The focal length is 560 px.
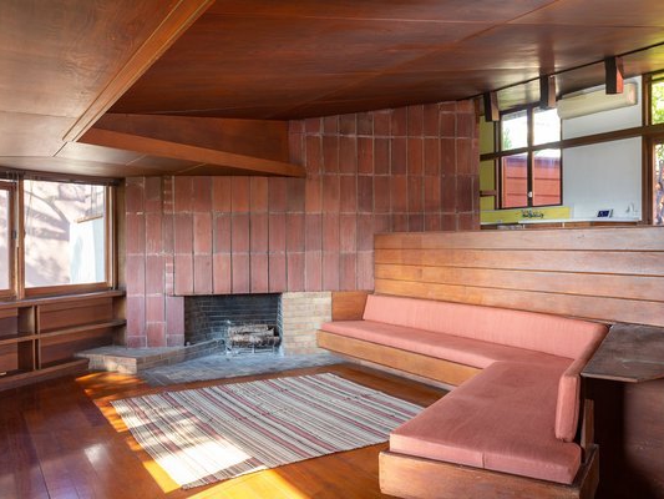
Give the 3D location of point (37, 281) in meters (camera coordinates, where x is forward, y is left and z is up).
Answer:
(5.74, 3.02, -0.33)

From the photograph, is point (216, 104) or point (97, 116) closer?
point (97, 116)

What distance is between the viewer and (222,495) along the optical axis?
114 inches

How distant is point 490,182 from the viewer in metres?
11.0

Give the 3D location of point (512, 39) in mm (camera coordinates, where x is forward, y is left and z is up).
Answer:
(4040, -1303, 1515)

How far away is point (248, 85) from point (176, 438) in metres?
2.70

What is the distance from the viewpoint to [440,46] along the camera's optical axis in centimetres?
399

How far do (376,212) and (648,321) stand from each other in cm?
328

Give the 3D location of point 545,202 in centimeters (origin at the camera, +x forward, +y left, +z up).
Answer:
(980, -373, 82)

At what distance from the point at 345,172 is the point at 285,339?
2.00 metres

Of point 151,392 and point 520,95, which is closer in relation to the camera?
point 151,392

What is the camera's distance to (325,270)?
6.32 meters

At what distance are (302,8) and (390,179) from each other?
3.61 metres

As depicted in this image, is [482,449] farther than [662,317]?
No

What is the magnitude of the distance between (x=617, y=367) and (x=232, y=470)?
6.88 ft

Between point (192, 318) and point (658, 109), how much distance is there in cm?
681

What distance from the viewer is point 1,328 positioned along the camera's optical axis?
534cm

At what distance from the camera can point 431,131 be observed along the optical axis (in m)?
6.47

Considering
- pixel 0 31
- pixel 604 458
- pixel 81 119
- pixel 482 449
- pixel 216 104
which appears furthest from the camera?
pixel 216 104

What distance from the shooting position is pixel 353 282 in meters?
6.36

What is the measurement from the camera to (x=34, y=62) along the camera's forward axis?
236 centimetres

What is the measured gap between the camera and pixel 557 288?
4.30 m

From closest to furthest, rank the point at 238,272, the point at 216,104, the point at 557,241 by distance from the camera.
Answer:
the point at 557,241
the point at 216,104
the point at 238,272
